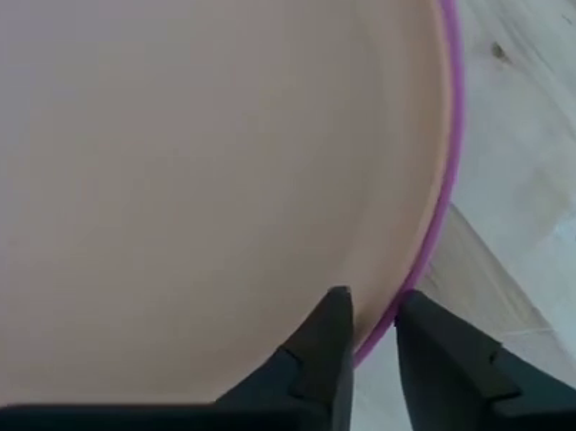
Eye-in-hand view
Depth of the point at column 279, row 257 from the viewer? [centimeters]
Around 15.6 centimeters.
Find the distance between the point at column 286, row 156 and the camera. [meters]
I'd say 0.154 meters.
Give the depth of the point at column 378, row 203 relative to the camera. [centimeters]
Depth: 14.8 centimeters.
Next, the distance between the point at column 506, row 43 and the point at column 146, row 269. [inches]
Looks like 5.7 inches.
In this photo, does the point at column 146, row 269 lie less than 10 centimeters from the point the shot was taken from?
no
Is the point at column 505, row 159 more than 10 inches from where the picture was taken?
no
